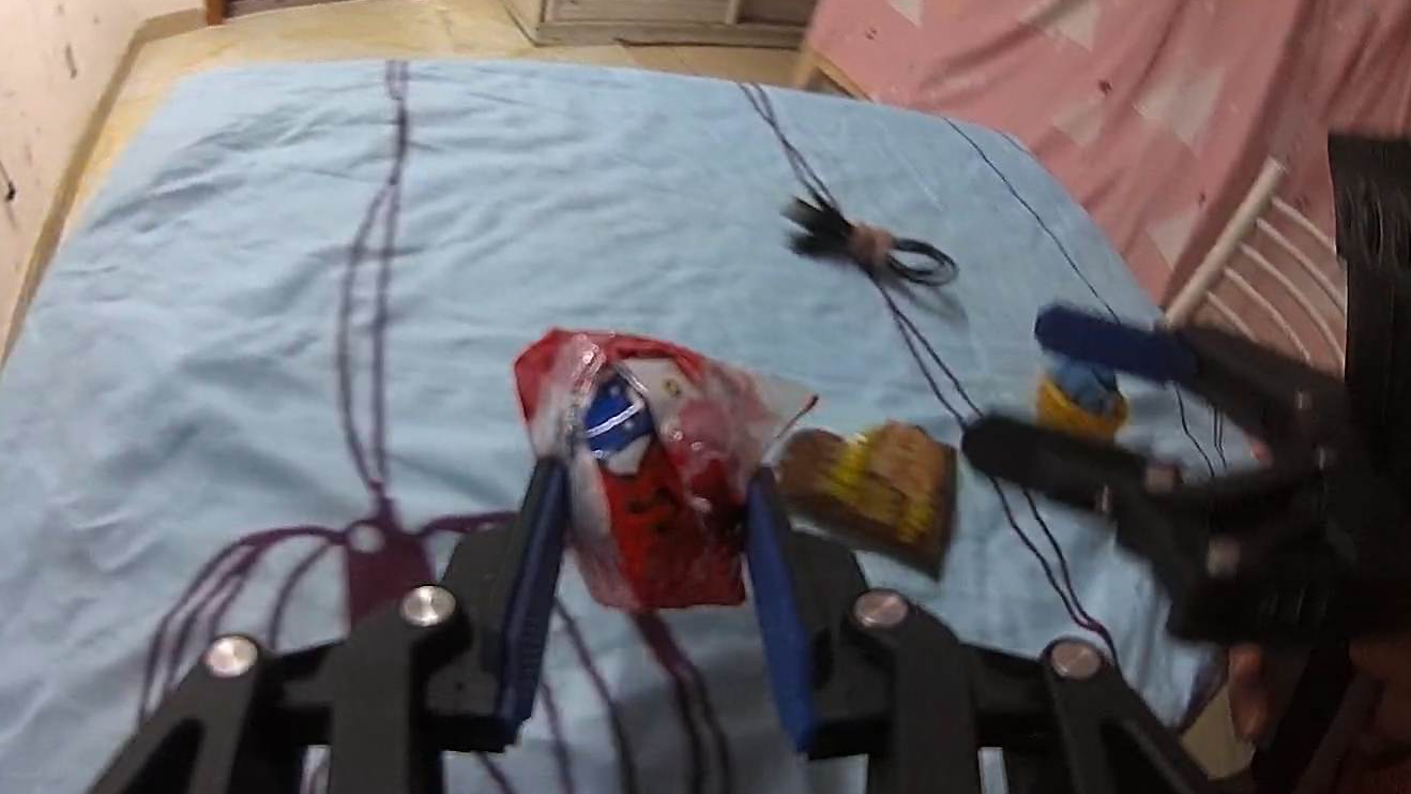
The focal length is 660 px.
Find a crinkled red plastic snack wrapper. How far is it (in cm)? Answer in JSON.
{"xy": [653, 479], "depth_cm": 10.6}
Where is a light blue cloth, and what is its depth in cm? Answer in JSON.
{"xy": [268, 296], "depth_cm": 19.8}
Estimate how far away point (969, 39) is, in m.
1.414
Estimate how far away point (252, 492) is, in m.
0.151
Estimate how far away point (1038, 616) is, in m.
0.171
